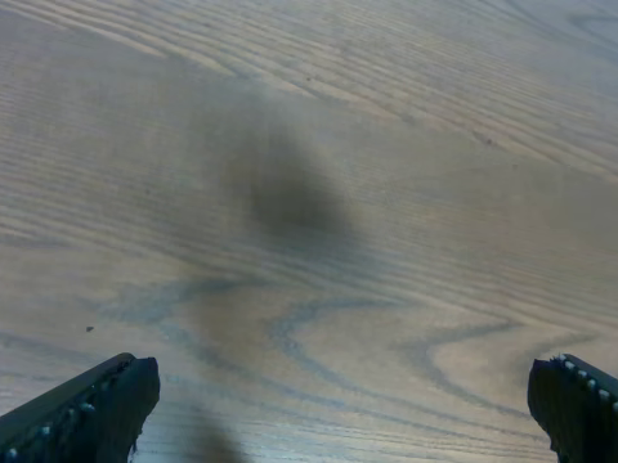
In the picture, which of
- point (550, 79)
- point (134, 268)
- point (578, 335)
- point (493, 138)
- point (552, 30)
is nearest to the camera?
point (134, 268)

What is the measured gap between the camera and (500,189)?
1.297 ft

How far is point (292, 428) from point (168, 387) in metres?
0.087

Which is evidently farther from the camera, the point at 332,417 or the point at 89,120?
the point at 89,120

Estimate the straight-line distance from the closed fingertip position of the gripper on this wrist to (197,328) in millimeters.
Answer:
223

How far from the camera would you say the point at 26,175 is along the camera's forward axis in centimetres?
31.5

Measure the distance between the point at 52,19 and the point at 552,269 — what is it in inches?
19.32

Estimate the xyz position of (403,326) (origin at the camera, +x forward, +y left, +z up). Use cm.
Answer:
(32.7, -7.5, -7.5)

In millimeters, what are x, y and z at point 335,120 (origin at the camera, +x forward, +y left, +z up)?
(386, -25, 103)

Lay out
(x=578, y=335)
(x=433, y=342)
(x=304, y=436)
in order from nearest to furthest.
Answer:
(x=304, y=436) < (x=433, y=342) < (x=578, y=335)

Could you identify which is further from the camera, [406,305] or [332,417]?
[406,305]

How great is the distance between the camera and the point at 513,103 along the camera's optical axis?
0.442 meters

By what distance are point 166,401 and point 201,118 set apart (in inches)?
8.66

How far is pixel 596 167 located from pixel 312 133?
0.321m

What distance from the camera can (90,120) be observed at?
0.339 metres

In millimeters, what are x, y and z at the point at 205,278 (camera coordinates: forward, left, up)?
(312, 74, -34)

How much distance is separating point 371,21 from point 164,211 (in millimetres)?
297

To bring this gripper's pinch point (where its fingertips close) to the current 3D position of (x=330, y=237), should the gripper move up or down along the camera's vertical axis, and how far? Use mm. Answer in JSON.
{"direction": "up", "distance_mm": 29}

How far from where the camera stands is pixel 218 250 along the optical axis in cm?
32.1

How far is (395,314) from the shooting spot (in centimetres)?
32.9

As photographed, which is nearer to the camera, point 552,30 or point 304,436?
point 304,436

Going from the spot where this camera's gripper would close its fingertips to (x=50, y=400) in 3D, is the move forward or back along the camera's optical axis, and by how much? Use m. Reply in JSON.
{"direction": "back", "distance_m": 0.021}

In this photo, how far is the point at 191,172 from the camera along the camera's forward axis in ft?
1.113

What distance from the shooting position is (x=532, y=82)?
46.0 centimetres

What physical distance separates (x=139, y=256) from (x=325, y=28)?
28.6cm

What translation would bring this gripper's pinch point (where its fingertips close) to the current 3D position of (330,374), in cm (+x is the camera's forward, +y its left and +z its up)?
(20.8, -0.8, -7.0)

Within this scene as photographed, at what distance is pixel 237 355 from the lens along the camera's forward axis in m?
0.296
